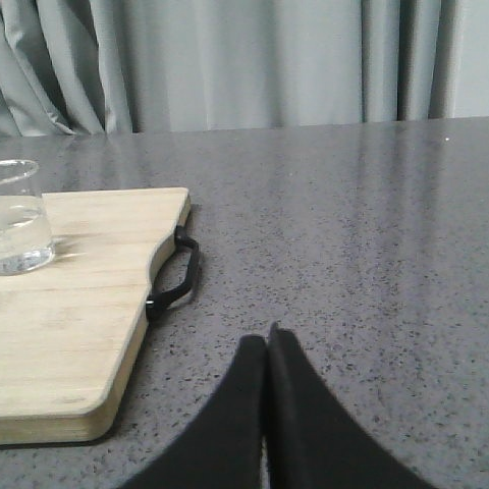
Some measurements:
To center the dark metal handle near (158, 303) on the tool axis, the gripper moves 6 centimeters left and 7 centimeters down.
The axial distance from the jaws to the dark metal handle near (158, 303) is 16 centimeters.
